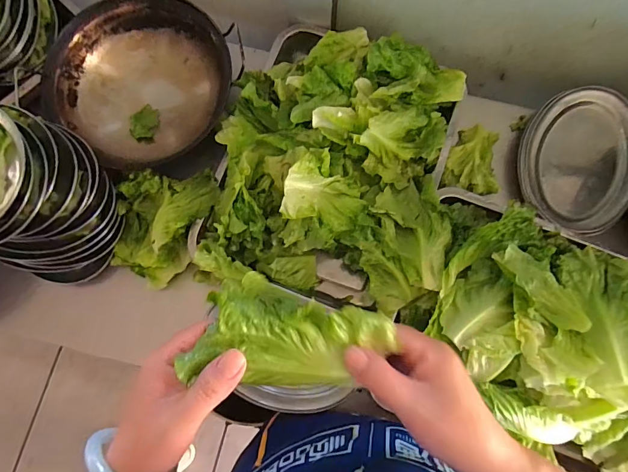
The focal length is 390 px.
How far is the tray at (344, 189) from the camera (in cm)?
52.0
